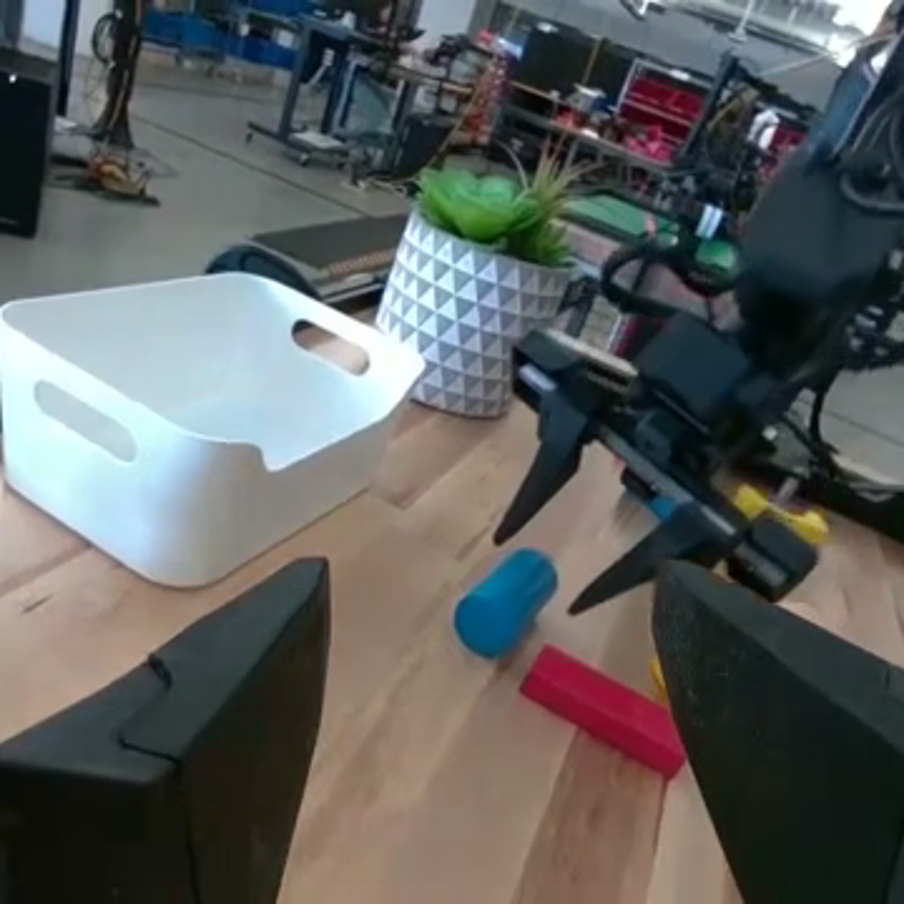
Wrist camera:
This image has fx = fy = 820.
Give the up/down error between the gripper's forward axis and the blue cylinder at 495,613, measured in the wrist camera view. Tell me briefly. Roughly 14.0 cm down.
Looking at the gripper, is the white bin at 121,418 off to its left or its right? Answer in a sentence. I'd say left.
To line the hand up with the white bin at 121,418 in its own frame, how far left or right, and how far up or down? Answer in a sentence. Go 13.7 cm left and 4.1 cm down.
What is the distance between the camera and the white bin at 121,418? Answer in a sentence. It's 32.8 cm away.
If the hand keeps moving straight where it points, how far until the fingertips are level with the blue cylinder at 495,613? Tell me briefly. About 23.4 cm, forward only.
